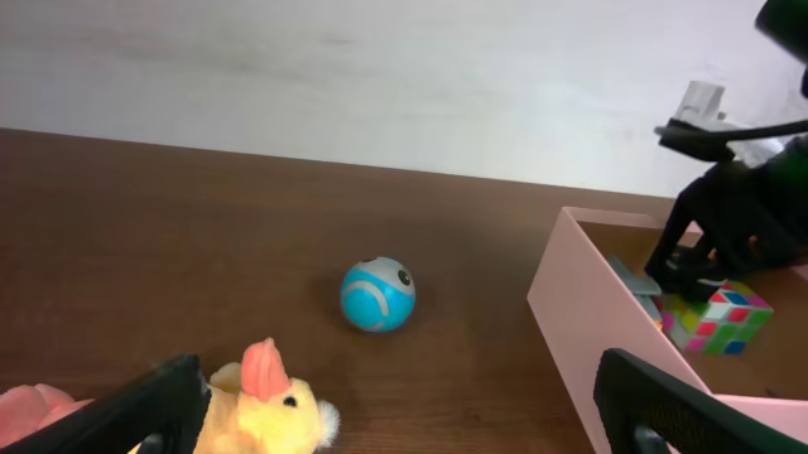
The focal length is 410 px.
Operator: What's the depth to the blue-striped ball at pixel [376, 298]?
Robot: The camera is 297 millimeters from the blue-striped ball at pixel [376, 298].
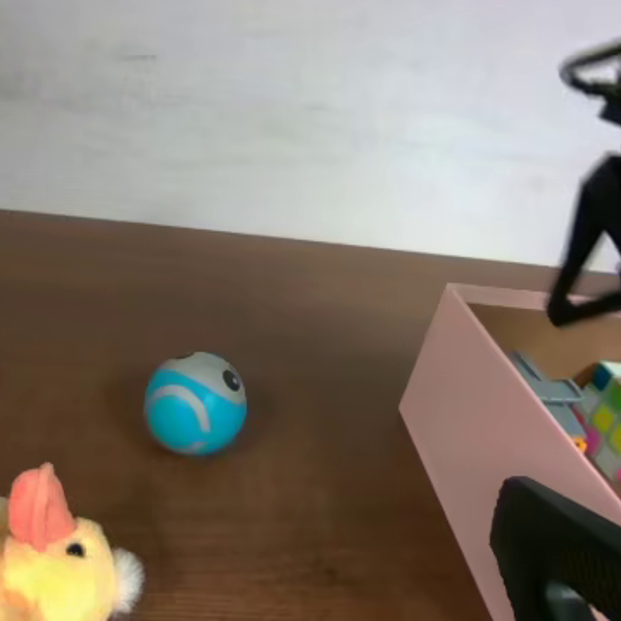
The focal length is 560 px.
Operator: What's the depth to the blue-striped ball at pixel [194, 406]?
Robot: The camera is 297 millimeters from the blue-striped ball at pixel [194, 406].
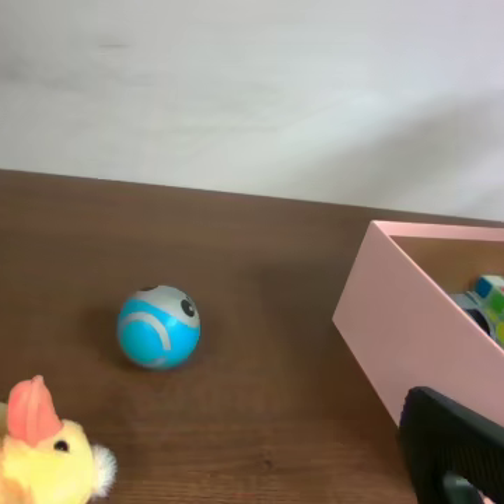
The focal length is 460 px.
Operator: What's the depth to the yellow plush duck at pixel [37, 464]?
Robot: The camera is 207 millimeters from the yellow plush duck at pixel [37, 464].
